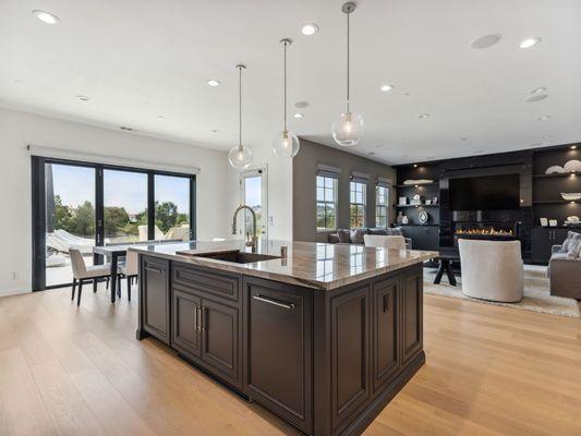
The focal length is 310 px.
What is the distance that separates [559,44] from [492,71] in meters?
0.63

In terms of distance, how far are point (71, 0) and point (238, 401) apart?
313cm

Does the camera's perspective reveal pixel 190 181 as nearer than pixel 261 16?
No

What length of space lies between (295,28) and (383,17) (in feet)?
2.38

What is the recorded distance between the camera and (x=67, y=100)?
438cm

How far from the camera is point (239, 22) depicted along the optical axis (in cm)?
262

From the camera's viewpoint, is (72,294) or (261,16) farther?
(72,294)

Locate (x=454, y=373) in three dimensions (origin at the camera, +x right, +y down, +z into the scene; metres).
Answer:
(1.24, 1.18, 2.37)

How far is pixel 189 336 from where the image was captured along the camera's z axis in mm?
2471

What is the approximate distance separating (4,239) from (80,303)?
5.59 feet

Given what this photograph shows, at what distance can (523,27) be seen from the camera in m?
2.68

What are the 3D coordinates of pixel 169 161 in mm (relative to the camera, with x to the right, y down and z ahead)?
(-2544, -1181, 6593)

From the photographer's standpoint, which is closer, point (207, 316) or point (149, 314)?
point (207, 316)

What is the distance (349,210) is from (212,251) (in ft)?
18.5

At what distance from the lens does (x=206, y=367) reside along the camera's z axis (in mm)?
2304

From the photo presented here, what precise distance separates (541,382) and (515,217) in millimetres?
7121

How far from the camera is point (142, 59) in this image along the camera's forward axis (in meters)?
3.23

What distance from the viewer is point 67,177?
17.5ft

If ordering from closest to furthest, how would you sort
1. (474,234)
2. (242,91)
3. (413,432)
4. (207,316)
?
(413,432) < (207,316) < (242,91) < (474,234)

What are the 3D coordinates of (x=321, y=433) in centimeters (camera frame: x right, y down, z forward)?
(15, 108, 157)

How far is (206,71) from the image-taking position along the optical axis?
3505 millimetres

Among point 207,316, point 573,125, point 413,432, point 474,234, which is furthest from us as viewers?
point 474,234

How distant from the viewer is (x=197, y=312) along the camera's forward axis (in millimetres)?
2340
